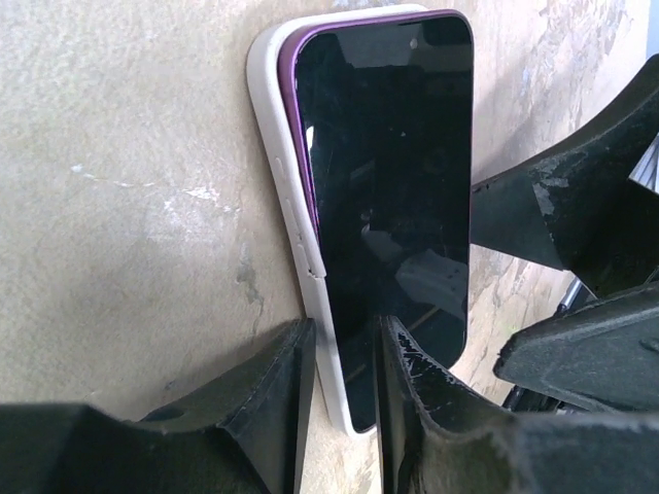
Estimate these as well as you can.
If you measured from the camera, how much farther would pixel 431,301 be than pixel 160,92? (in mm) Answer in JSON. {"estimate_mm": 69}
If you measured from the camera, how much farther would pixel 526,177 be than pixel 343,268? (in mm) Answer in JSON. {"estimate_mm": 39}
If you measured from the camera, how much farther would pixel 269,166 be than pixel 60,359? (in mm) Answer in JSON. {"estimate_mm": 26}
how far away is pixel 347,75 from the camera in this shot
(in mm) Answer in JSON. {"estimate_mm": 117}
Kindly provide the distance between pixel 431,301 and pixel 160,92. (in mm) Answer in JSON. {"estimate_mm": 120}
